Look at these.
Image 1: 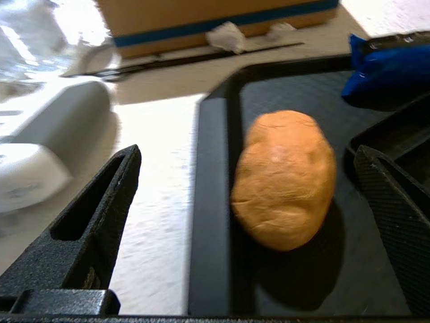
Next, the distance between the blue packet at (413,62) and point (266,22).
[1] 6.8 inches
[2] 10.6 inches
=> [1] 6.8 inches
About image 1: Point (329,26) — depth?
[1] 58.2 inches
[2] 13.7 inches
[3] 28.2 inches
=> [2] 13.7 inches
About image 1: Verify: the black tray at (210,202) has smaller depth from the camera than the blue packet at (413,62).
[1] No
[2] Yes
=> [2] Yes
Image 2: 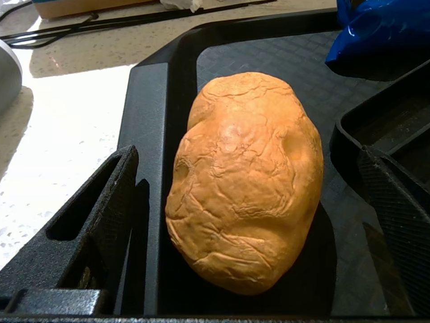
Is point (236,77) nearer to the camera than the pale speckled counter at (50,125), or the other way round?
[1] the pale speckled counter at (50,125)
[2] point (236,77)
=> [2] point (236,77)
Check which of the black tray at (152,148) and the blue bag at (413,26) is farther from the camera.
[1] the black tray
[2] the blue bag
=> [2] the blue bag
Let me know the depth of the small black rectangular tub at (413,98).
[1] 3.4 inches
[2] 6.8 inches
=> [2] 6.8 inches
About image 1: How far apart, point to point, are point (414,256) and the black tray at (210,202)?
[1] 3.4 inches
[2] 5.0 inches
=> [2] 5.0 inches
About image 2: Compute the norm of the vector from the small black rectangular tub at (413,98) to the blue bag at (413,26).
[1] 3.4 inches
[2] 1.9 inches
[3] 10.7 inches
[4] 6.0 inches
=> [2] 1.9 inches
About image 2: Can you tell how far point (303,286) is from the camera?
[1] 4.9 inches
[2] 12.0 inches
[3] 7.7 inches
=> [1] 4.9 inches
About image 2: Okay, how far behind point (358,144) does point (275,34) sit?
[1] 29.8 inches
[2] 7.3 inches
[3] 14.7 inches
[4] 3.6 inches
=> [4] 3.6 inches
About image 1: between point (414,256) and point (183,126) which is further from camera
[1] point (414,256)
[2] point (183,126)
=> [2] point (183,126)
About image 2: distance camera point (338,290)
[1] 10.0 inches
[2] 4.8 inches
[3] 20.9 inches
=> [2] 4.8 inches
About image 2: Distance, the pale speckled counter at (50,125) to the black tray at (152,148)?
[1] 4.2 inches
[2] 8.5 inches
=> [1] 4.2 inches
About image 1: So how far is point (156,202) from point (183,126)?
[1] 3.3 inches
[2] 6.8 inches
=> [1] 3.3 inches
